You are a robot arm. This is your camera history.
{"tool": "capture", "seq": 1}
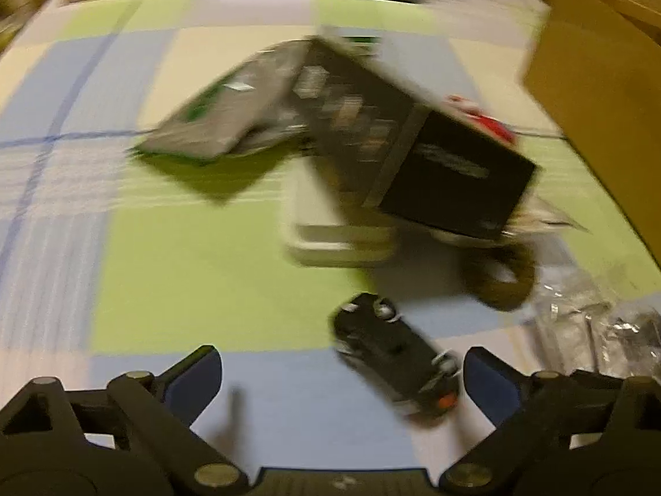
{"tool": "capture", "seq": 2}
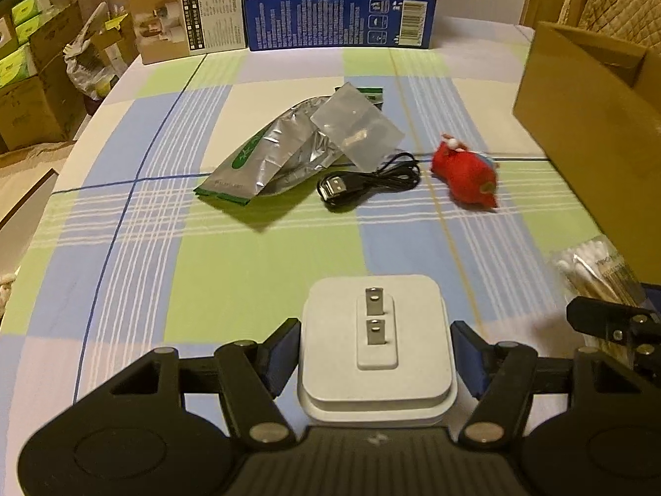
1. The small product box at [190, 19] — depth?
42.6 cm
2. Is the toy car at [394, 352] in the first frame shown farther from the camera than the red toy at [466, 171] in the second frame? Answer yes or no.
no
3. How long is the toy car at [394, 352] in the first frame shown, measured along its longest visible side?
6.9 cm
